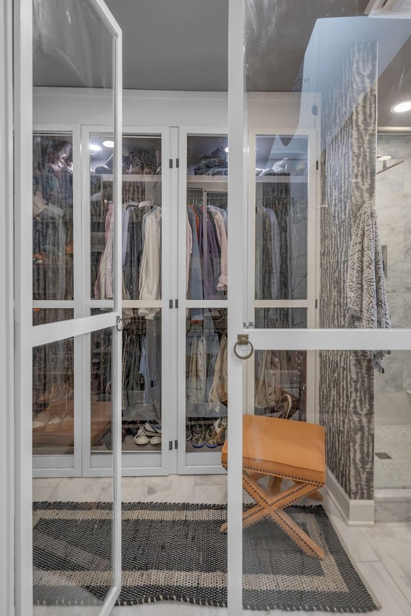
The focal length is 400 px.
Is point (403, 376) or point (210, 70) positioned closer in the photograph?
point (403, 376)

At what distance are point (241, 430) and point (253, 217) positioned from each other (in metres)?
0.68

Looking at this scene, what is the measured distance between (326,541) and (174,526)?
1.20 m

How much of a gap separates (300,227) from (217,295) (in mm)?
1611

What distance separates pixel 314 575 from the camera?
129 centimetres

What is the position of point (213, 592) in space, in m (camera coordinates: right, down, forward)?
(0.04, 1.23, 1.76)

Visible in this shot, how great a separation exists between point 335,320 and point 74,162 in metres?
1.01

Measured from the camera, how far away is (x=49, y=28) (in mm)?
1179

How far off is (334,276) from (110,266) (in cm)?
90

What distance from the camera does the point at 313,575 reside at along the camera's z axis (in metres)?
1.29

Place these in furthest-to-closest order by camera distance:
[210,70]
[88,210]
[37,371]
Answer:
[210,70] > [88,210] > [37,371]

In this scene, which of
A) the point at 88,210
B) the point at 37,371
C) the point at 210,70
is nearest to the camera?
the point at 37,371

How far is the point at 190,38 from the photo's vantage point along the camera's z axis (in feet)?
7.11

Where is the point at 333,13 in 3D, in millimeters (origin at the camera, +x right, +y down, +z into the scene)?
(398, -916, 1236)

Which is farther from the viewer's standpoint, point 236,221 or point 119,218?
point 119,218

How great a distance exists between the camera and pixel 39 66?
3.66ft

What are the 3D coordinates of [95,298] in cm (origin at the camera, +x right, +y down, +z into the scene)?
(-42, -4, 154)

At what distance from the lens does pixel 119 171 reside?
5.67ft

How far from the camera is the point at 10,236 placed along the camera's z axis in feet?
3.30

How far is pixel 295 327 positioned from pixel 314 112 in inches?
26.7

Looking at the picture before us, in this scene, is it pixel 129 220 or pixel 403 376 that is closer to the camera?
pixel 403 376

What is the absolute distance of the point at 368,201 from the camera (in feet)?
4.11

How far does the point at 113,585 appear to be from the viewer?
1709 millimetres
